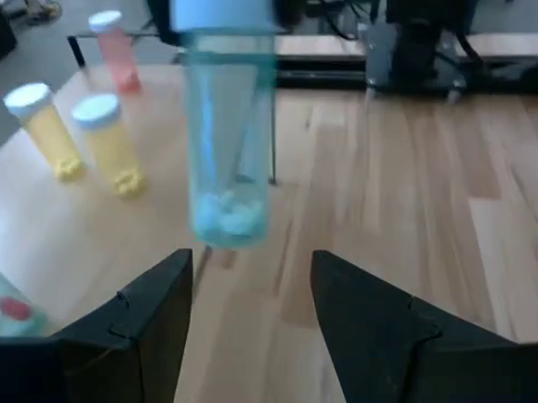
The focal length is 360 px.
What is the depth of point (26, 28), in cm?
323.7
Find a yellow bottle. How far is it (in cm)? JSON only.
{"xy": [96, 111], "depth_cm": 19.5}
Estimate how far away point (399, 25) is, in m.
0.481
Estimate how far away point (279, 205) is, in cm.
40.9
